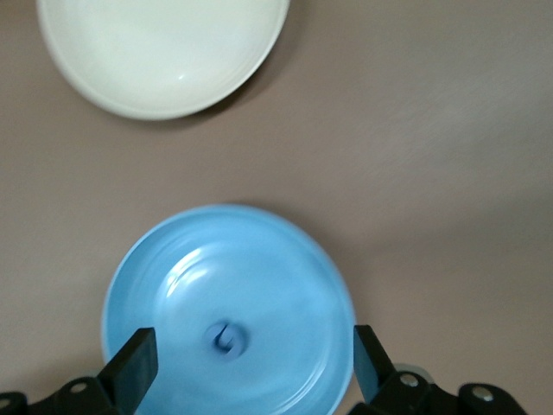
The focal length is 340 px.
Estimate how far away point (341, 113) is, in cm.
27.1
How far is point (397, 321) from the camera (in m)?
0.27
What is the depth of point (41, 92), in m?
0.30
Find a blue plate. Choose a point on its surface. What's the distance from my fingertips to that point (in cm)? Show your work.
Where the fingertips would meet: at (256, 330), depth ≈ 16.4 cm
Blue plate: at (244, 300), depth ≈ 27.8 cm
Ahead = object depth − fingertip depth = 27.8 − 16.4 = 11.4 cm
Right of the fingertips ≈ -1.7 cm
Down from the fingertips ≈ 1.6 cm
Distance = √(ahead² + right² + down²) = √(11.4² + (-1.7)² + 1.6²) = 11.6 cm
